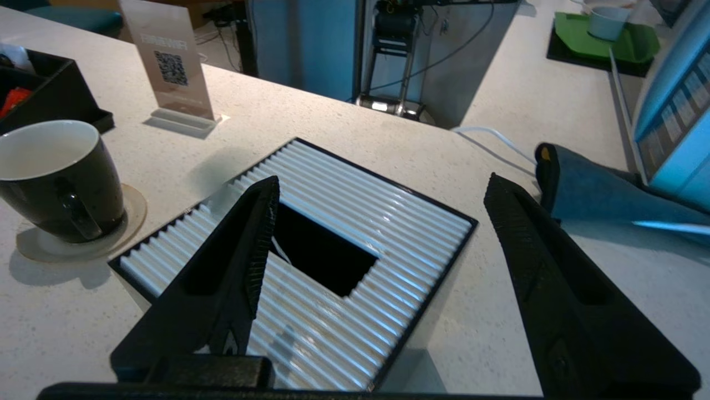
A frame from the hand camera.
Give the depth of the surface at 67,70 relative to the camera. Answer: The distance from the camera to the surface at 67,70 is 44.8 cm.
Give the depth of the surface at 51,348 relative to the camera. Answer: The distance from the camera to the surface at 51,348 is 28.7 cm.
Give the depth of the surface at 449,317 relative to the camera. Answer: The distance from the camera to the surface at 449,317 is 32.0 cm.
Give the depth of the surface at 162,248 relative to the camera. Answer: The distance from the camera to the surface at 162,248 is 17.2 cm.
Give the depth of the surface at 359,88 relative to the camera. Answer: The distance from the camera to the surface at 359,88 is 183.9 cm.
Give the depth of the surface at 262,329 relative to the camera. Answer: The distance from the camera to the surface at 262,329 is 14.5 cm.
